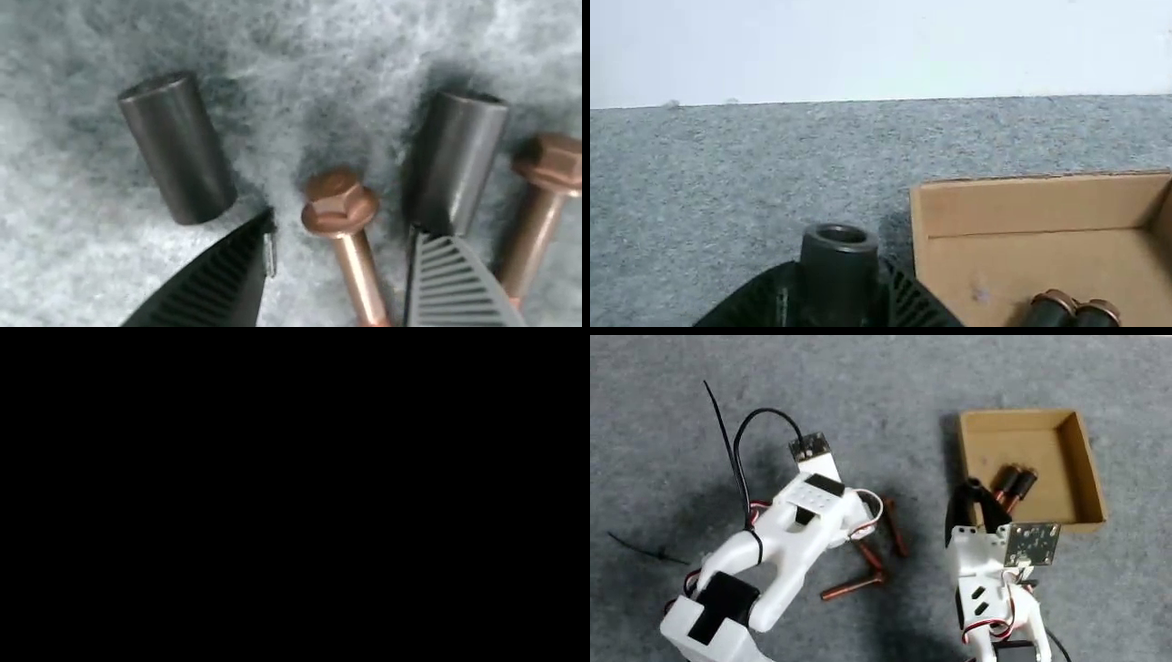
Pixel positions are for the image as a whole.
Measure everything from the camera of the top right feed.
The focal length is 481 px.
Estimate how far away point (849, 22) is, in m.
0.418
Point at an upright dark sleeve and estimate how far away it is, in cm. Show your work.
Position in the image: (832, 299)
Opposite edges: (788, 290), (869, 314)
Size in the image = √((869 - 788)² + (314 - 290)²) = 84 px
Real size ≈ 2.1 cm
Distance = focal length × real size / size in the image = 481 × 2.1 / 84 = 12.0 cm
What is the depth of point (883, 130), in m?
0.412
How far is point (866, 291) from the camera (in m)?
0.119
